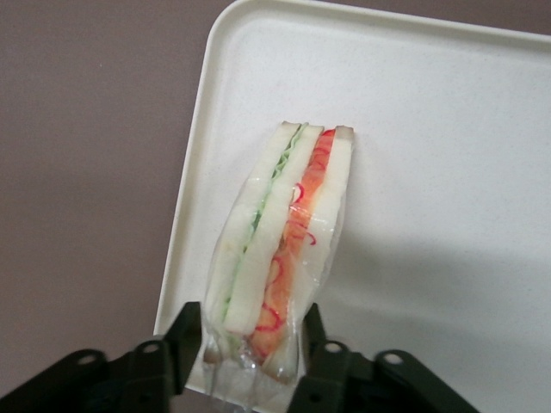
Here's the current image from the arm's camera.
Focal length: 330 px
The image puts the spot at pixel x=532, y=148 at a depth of 7.5 inches.
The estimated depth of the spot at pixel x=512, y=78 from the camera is 7.4 inches.
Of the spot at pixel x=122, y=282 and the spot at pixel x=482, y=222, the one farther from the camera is the spot at pixel x=122, y=282.
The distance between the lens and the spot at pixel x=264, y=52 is 8.3 inches.
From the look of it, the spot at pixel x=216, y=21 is 8.1 inches from the camera.
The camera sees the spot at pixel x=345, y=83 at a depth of 8.0 inches.
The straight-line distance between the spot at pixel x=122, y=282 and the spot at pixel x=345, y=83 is 8.3 inches.
